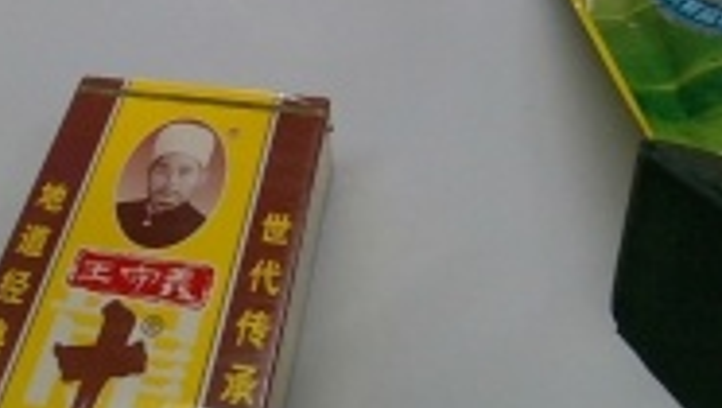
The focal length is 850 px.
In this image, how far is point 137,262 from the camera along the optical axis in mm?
160

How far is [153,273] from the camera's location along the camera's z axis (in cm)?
15.8

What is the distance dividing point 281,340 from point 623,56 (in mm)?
103

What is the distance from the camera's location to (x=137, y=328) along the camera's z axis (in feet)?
0.50

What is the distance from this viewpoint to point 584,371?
0.18 metres

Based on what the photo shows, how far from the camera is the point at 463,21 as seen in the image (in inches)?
9.09

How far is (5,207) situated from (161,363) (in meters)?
0.07

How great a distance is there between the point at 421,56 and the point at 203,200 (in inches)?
3.20

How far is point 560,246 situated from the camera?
192 millimetres

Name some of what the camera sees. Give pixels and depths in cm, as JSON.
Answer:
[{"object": "long red-and-yellow cardboard box", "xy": [126, 386], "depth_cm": 14.5}]

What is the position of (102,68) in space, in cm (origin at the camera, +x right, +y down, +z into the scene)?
(-7.1, -3.7, 22.1)

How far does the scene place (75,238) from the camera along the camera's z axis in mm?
162

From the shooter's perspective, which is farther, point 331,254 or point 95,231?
point 331,254

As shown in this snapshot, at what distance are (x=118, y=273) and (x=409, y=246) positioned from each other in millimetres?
65

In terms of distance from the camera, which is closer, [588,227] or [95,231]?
[95,231]

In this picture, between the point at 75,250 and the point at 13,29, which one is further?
the point at 13,29

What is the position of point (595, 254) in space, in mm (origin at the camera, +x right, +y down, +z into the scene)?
(47, 10, 191)

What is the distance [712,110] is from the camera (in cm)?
18.5
